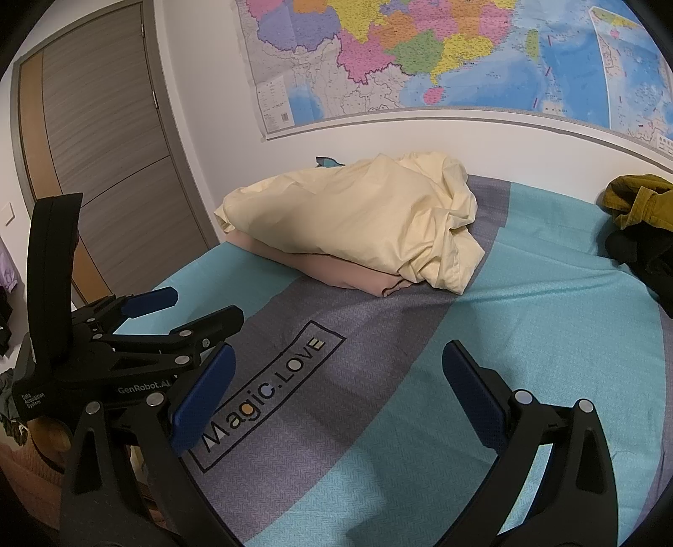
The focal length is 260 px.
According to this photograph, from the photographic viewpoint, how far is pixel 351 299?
248 millimetres

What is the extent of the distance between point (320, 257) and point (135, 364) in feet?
0.655

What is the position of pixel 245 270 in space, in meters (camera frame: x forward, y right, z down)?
(0.337, -0.125, -0.002)

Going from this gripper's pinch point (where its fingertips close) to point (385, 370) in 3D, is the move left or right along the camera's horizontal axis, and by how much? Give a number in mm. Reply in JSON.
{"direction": "right", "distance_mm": 34}

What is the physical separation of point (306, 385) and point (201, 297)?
206 mm

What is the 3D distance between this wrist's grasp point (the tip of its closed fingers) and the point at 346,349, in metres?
0.077

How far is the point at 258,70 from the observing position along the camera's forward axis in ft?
1.655

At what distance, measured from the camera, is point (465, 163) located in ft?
1.114

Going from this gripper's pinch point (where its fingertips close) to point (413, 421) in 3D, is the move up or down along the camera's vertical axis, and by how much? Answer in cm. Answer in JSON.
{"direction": "down", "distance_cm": 5.9}

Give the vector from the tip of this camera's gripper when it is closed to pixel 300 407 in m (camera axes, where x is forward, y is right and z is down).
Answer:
(0.037, -0.027, 0.061)

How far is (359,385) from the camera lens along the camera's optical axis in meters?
0.173

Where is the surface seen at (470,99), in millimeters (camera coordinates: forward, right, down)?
(273, 189, -245)

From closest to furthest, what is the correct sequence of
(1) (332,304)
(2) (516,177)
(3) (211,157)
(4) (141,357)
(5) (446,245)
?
1. (4) (141,357)
2. (5) (446,245)
3. (1) (332,304)
4. (2) (516,177)
5. (3) (211,157)

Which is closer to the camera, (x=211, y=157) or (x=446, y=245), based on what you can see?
(x=446, y=245)

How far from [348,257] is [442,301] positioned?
0.093m

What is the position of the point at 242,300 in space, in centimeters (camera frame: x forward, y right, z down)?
(28.3, -10.8, 3.3)

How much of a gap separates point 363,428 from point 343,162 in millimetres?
497

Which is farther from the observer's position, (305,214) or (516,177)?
(516,177)

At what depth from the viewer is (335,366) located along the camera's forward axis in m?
0.191

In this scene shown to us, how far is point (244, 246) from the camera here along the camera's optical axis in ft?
1.260

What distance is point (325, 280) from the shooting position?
0.875ft

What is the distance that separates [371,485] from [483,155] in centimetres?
40.7

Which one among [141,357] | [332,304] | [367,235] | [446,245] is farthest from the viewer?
[332,304]

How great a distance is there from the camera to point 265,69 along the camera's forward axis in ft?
1.602

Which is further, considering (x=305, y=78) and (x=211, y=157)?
(x=211, y=157)

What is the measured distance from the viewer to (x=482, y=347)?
0.170 m

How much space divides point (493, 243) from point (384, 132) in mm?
277
